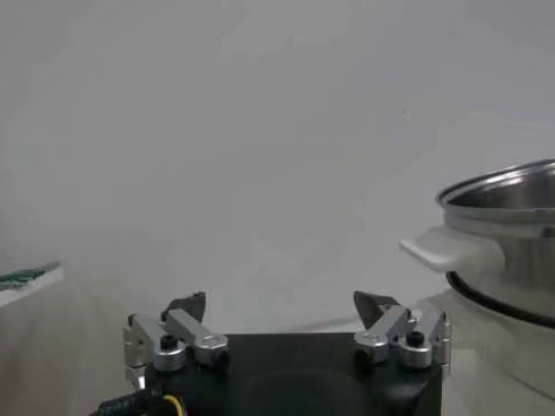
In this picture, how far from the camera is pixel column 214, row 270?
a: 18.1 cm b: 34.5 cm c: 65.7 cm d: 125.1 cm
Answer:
c
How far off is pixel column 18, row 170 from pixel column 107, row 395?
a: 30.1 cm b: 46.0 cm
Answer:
b
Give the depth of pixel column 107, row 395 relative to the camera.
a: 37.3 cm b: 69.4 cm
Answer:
b
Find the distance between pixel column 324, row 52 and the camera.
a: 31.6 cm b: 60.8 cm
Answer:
b
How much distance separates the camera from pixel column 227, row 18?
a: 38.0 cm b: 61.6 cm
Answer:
b
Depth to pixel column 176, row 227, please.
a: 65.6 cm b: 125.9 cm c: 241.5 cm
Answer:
a
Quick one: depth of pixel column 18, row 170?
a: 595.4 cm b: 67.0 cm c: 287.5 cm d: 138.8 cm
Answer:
b
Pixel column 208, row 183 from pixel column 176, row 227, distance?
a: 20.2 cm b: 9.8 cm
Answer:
b
